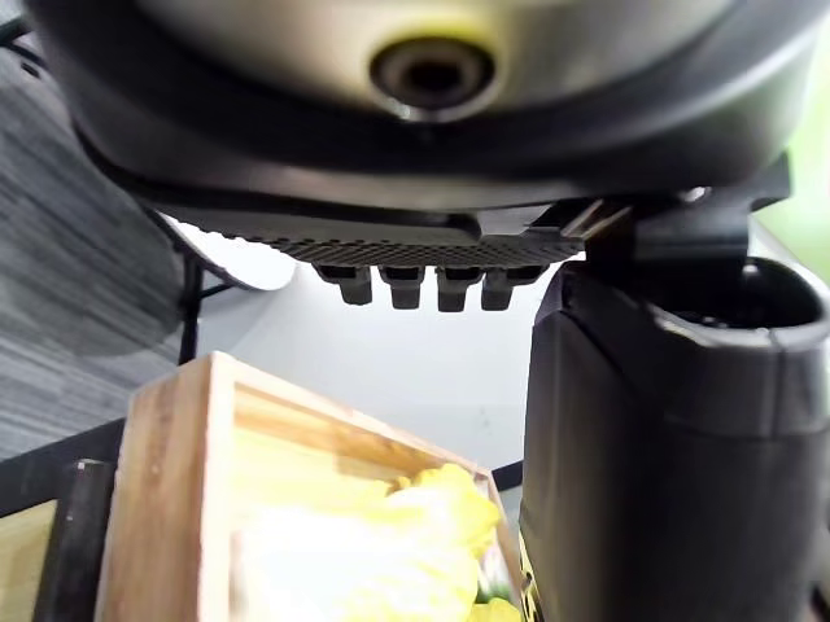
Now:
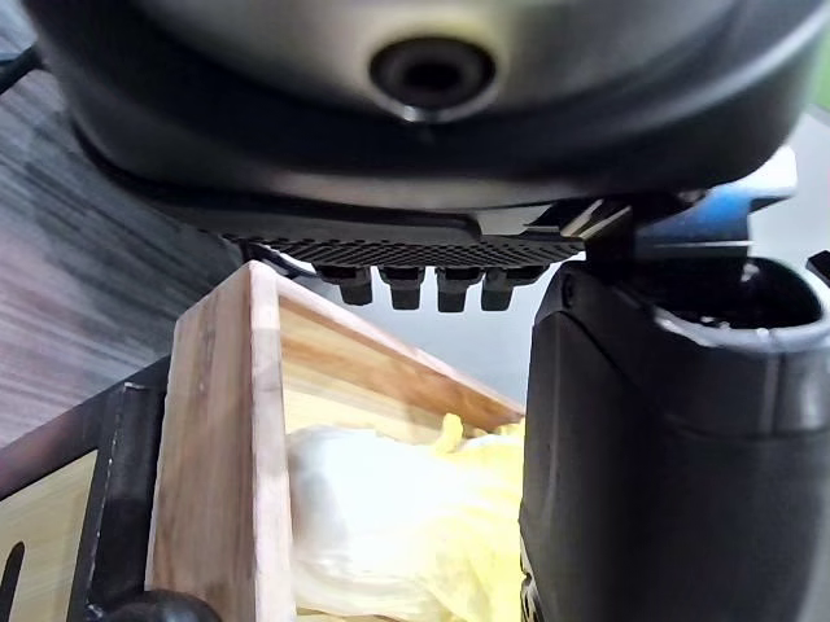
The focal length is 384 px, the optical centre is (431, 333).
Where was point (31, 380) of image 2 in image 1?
out of view
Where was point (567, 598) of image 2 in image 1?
on the gripper
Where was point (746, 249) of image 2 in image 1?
on the gripper
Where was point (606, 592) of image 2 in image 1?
on the gripper
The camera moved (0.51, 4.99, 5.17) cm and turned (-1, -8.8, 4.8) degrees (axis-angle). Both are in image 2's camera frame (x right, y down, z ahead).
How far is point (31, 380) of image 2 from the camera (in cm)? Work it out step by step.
Same point in image 1: out of view, so can't triangulate
Depth ≈ 61.4 cm
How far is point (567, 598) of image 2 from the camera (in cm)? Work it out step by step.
Same point in image 1: it moves with the camera, so can't triangulate
Depth ≈ 7.1 cm
